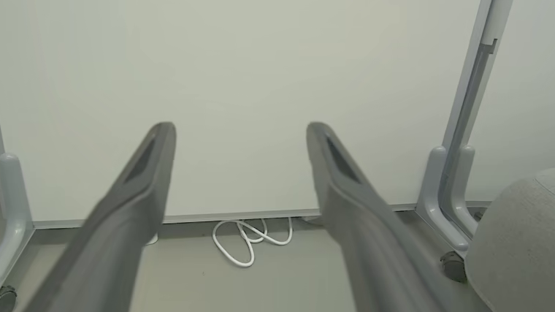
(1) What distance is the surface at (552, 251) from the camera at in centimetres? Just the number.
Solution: 52.0
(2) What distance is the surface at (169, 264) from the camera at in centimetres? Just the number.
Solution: 80.0
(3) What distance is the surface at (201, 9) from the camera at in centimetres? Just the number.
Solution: 62.0
